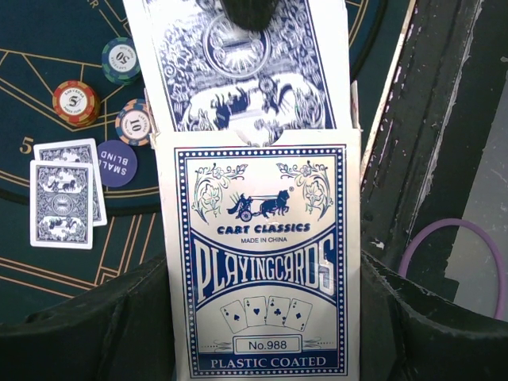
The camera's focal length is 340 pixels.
The blue-backed card located at x=62, y=180 is approximately 64 millimetres in width.
When the blue-white playing card box and the blue-backed card located at x=62, y=180 are compared by distance to the camera, the closer is the blue-white playing card box.
